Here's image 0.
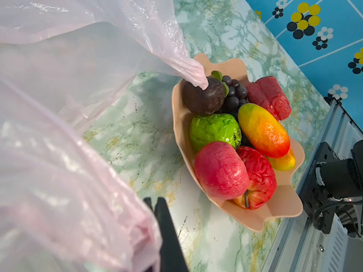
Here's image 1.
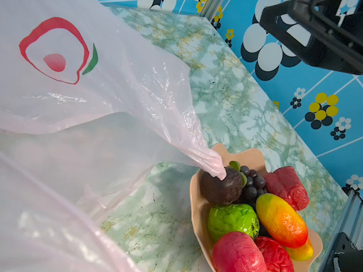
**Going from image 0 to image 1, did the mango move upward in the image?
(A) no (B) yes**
(A)

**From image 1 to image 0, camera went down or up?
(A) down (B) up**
(A)

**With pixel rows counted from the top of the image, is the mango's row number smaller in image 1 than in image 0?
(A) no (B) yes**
(A)

